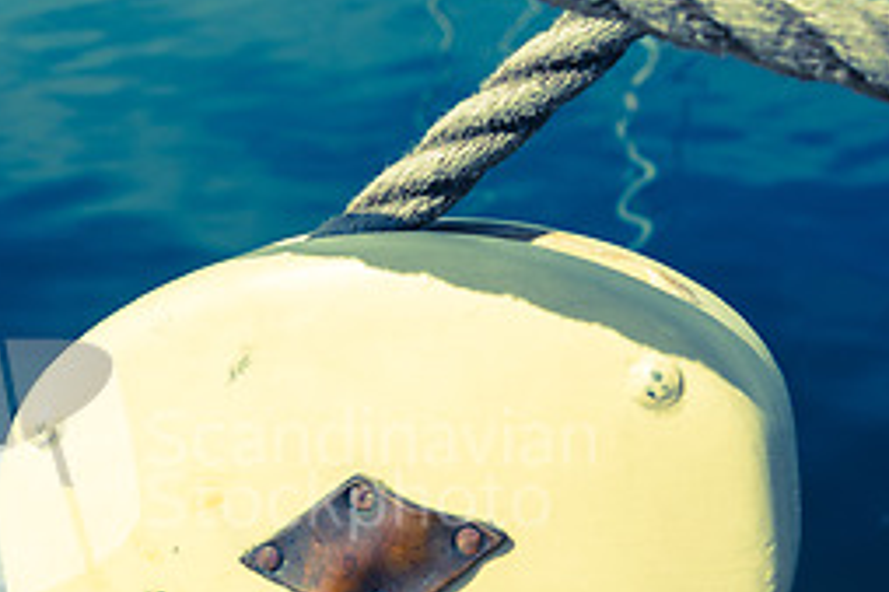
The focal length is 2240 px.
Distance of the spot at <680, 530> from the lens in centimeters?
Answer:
~65.7 centimetres
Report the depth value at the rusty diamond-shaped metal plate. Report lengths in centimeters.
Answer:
~67.2 centimetres
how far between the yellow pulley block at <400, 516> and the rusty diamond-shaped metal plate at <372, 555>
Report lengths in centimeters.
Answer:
~1.4 centimetres
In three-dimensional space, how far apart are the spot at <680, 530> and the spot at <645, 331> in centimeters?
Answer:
~6.0 centimetres
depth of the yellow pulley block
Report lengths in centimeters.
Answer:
~67.0 centimetres
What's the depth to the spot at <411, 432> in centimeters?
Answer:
~66.7 centimetres
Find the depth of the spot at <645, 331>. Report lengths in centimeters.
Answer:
~66.4 centimetres
